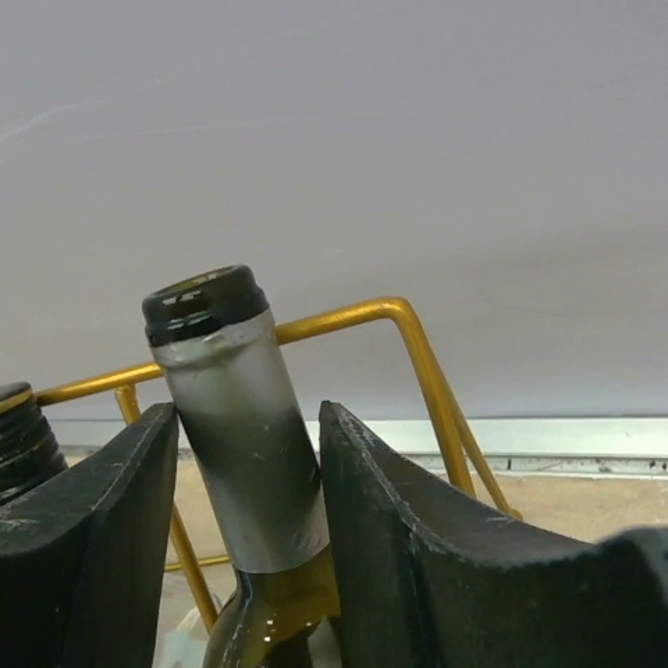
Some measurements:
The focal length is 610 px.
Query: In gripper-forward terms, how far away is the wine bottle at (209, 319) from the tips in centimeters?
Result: 0.7 cm
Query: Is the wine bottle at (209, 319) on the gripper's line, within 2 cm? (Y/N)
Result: N
